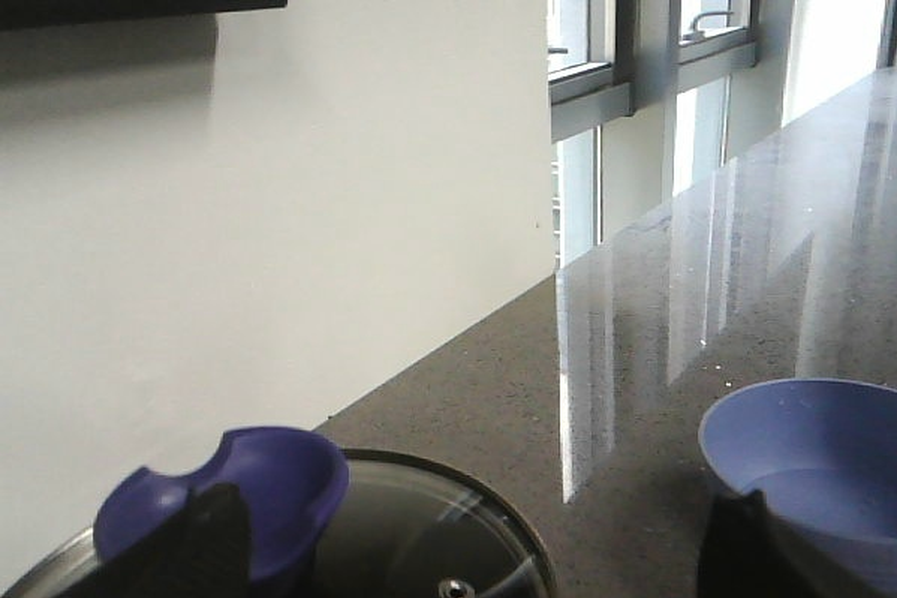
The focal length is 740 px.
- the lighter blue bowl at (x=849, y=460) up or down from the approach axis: Down
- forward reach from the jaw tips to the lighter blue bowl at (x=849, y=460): 283 millimeters
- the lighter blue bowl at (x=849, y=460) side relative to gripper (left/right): Right
